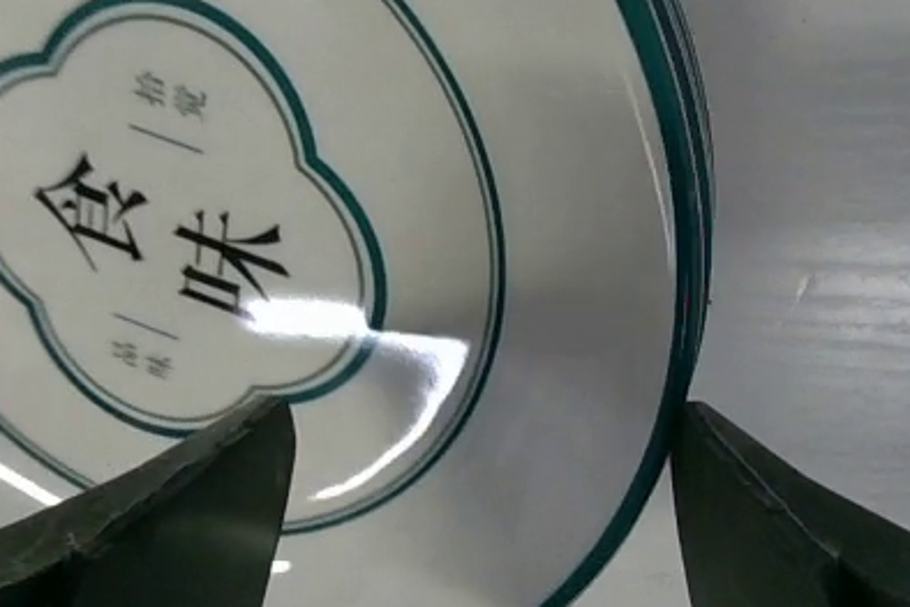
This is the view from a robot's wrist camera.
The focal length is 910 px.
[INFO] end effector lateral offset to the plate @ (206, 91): 4.8 cm left
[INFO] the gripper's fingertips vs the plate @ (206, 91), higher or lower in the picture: lower
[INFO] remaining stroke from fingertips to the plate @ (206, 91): 4.9 cm
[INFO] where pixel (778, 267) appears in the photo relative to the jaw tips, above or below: above
